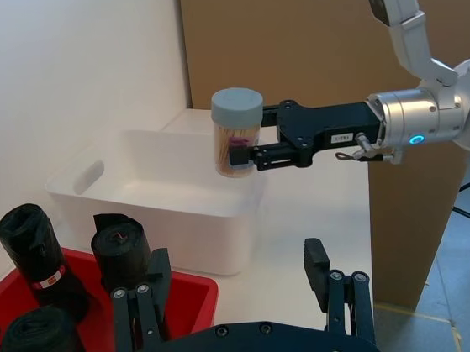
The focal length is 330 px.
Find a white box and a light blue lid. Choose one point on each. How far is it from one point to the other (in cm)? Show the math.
White box: at (159, 179), depth ≈ 62.3 cm
Light blue lid: at (235, 106), depth ≈ 30.8 cm
Difference across the image ≈ 16.5 cm
Depth difference = 62.3 - 30.8 = 31.5 cm
Straight-line distance = √(difference across the image² + depth difference²) = √(16.5² + 31.5²) = 35.6 cm
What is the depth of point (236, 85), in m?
0.900
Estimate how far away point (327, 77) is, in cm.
82.0
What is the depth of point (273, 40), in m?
0.820
